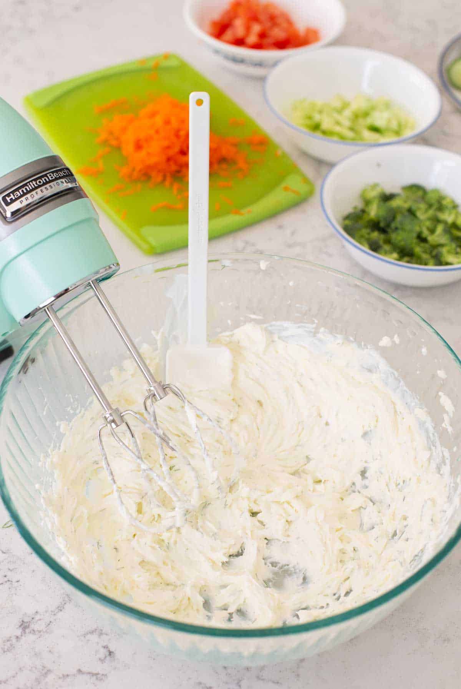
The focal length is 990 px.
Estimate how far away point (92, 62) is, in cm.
97.1
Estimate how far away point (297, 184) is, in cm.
85.9
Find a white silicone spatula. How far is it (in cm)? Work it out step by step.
Pixel: (197, 348)
Endpoints: (197, 92), (199, 389)
Apparent size = √((199 − 197)² + (389 − 92)²) = 297 px
Real size ≈ 20.2 cm
Depth = focal length × real size ÷ apparent size = 990 × 20.2 ÷ 297 = 67.3 cm
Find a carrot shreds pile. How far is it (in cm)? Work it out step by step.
Pixel: (166, 148)
Endpoints: (97, 134), (258, 163)
Apparent size = √((258 − 97)² + (163 − 134)²) = 164 px
Real size ≈ 14.0 cm
Depth = focal length × real size ÷ apparent size = 990 × 14.0 ÷ 164 = 84.5 cm
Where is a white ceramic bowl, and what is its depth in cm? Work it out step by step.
Pixel: (349, 84)
Endpoints: (265, 92), (437, 91)
Apparent size = √((437 − 265)² + (92 − 91)²) = 172 px
Real size ≈ 15.9 cm
Depth = focal length × real size ÷ apparent size = 990 × 15.9 ÷ 172 = 91.5 cm
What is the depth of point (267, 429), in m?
0.70
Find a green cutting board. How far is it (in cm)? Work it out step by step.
Pixel: (134, 210)
Endpoints: (29, 94), (285, 208)
Apparent size = √((285 − 29)² + (208 − 94)²) = 280 px
Real size ≈ 24.7 cm
Depth = focal length × real size ÷ apparent size = 990 × 24.7 ÷ 280 = 87.3 cm
